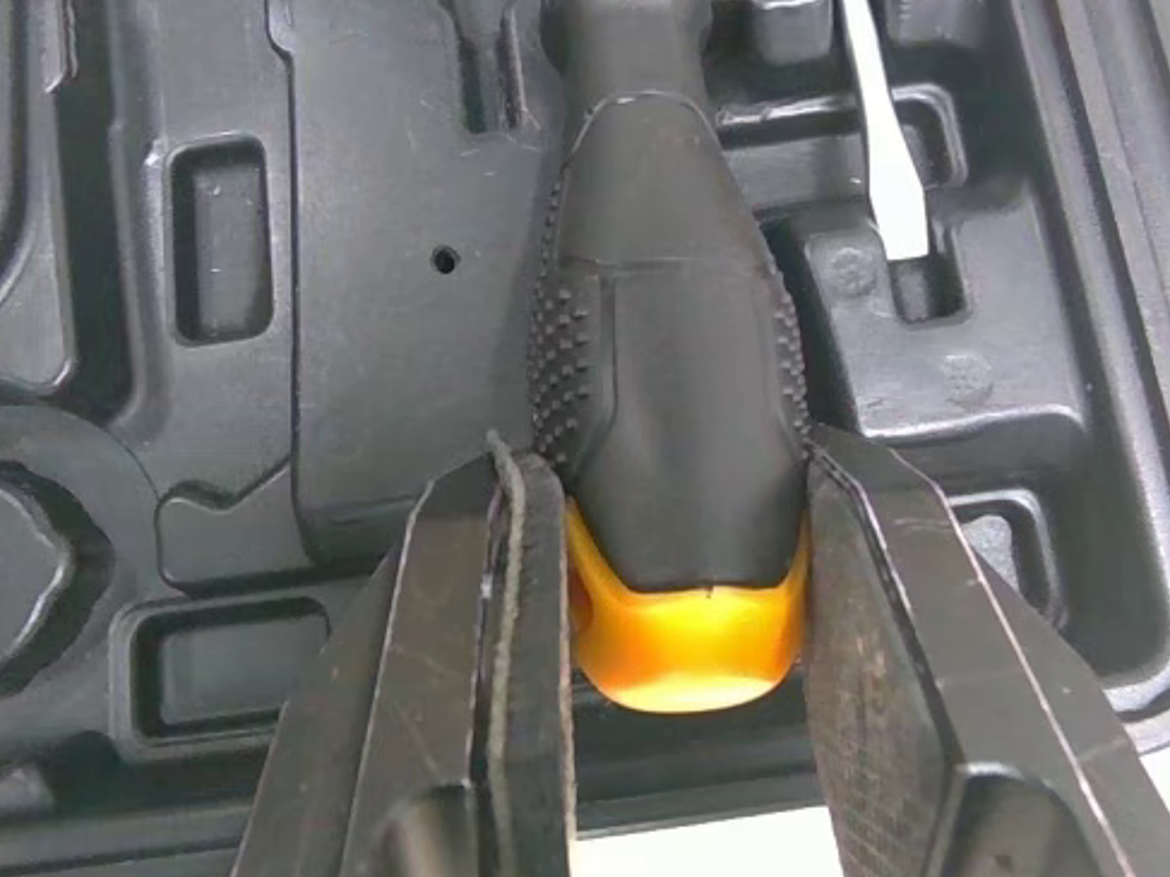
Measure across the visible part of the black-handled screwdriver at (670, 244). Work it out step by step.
True span ≈ 2.2 cm
Edge pixels: (547, 246), (765, 243)
Apparent span = √((765 − 547)² + (246 − 243)²) = 218 px
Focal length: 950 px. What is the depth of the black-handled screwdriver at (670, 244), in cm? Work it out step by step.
Depth = focal length × true span ÷ apparent span = 950 × 2.2 ÷ 218 = 9.6 cm
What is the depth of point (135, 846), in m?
0.100
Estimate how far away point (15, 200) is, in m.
0.121
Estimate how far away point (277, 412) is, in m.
0.125
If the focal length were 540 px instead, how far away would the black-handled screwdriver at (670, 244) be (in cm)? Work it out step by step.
Depth = focal length × true span ÷ apparent span = 540 × 2.2 ÷ 218 = 5.4 cm
